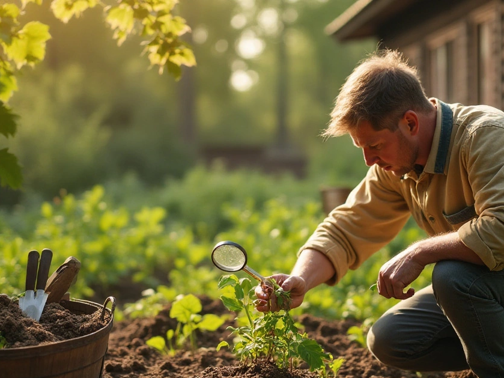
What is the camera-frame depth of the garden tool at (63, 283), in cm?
268.4
